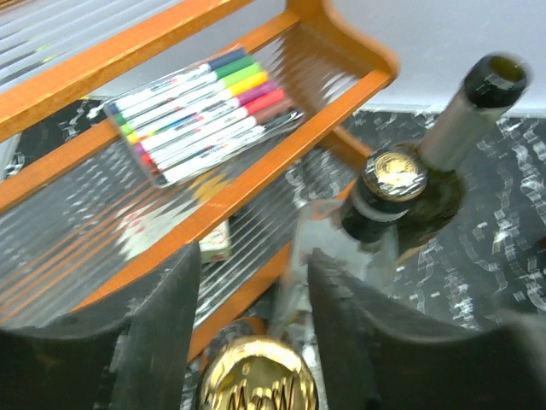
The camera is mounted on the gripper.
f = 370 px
Looking at this photo, is the spot at (246, 42) farther from the camera than the spot at (275, 196)?
A. No
B. Yes
A. No
What's the camera depth reading for the spot at (420, 202)?
A. 26.7cm
B. 15.9cm
A. 26.7cm
Checking: how far is the spot at (439, 100) from my camera right now?
A. 40.2cm
B. 58.5cm
B. 58.5cm
Depth of the spot at (224, 217) from the viewer?
A. 19.4cm
B. 13.0cm
C. 28.9cm
D. 43.0cm
C. 28.9cm
What distance is the spot at (444, 377) from the camera at?
A. 1.1cm
B. 4.6cm
C. 2.2cm
B. 4.6cm
Give me the range from the camera to the spot at (78, 329).
A. 48.7cm
B. 12.5cm
C. 24.6cm
D. 6.3cm
D. 6.3cm
In the actual world, the spot at (439, 100) is how far from the spot at (246, 42)?
A. 35.0cm
B. 16.6cm
A. 35.0cm
